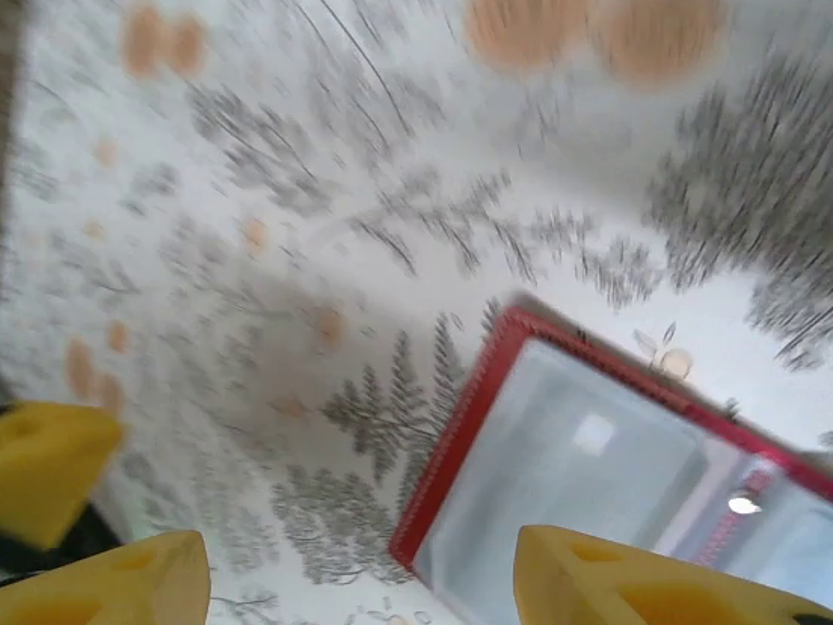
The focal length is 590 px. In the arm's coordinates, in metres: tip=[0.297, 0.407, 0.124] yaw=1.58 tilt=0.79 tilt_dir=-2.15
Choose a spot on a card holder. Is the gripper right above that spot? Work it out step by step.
Card holder: pixel (577, 467)
Going straight down, the gripper lands at: (589, 437)
Gap right in the image ≈ -0.003 m
Gap up in the image ≈ -0.009 m
Image right, in the arm's axes = (cos(yaw), sin(yaw)) = (cos(1.58), sin(1.58)) = (-0.009, 1.000)
Image up, in the arm's axes = (-sin(yaw), cos(yaw)) = (-1.000, -0.009)
Move = gap right × image right + gap up × image up = -0.003 × (-0.009, 1.000) + (-0.009) × (-1.000, -0.009) = (0.009, -0.003) m
New position = tip + move = (0.297, 0.407) + (0.009, -0.003) = (0.306, 0.404) m
Length of the move = √(0.009² + (-0.003)²) = 0.009 m
Lined up (within 0.02 m)? 0.009 < 0.02, so yes
